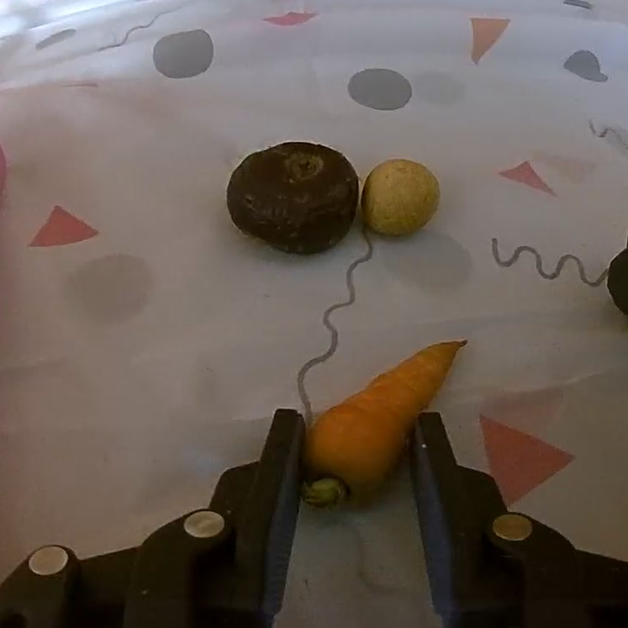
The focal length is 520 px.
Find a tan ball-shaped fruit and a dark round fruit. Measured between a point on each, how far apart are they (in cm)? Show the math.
Tan ball-shaped fruit: at (402, 196), depth ≈ 16.2 cm
Dark round fruit: at (295, 192), depth ≈ 15.4 cm
Difference in the image plane ≈ 3.3 cm
Depth difference = 16.2 − 15.4 = 0.8 cm
Total distance = √(difference in the image plane² + depth difference²) = √(3.3² + 0.8²) = 3.4 cm
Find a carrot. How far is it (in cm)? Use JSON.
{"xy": [356, 442], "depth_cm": 10.7}
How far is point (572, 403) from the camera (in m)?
0.13
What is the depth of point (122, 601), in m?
0.06
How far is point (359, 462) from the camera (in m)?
0.10
